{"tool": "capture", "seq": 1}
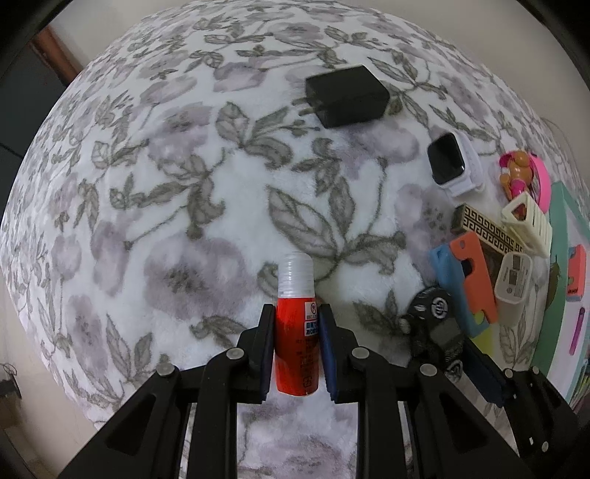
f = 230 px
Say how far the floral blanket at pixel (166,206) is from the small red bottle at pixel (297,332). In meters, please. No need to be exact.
around 0.12 metres
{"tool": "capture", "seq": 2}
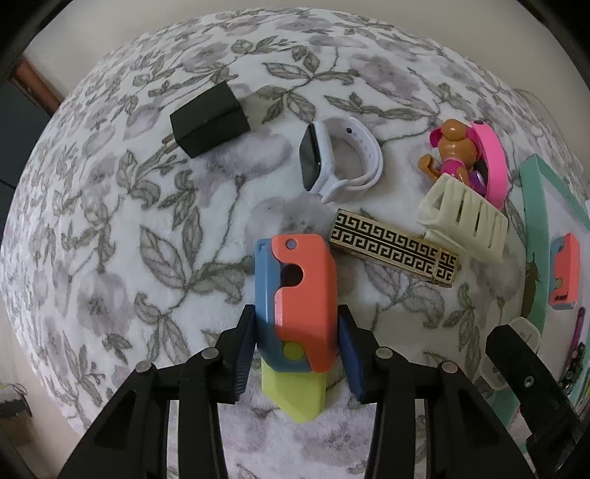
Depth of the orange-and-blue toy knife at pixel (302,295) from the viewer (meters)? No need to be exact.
around 0.10 metres
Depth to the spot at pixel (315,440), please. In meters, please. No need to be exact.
around 0.11 metres
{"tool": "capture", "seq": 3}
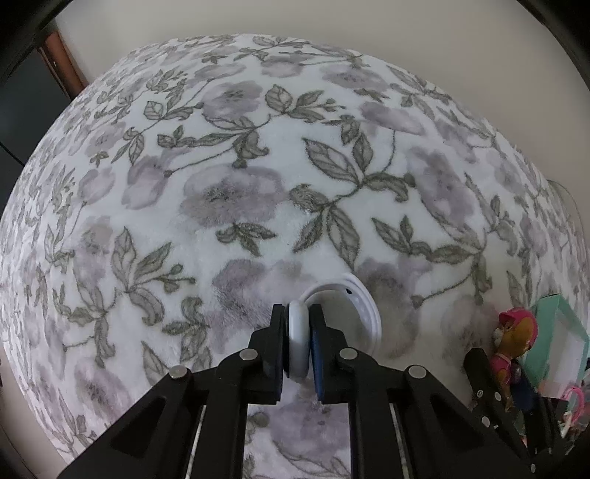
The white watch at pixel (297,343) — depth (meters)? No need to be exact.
around 0.09 metres
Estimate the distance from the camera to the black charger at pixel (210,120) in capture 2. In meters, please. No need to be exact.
around 0.12 metres
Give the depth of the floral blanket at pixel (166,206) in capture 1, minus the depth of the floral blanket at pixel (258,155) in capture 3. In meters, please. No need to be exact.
-0.02 metres
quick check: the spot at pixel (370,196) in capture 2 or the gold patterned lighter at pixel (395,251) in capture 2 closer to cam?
the gold patterned lighter at pixel (395,251) in capture 2
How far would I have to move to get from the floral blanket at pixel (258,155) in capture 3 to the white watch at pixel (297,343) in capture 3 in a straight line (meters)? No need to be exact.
around 0.13 metres
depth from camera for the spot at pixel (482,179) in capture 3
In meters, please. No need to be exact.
around 0.16 metres
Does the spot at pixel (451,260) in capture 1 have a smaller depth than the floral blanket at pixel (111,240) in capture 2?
yes
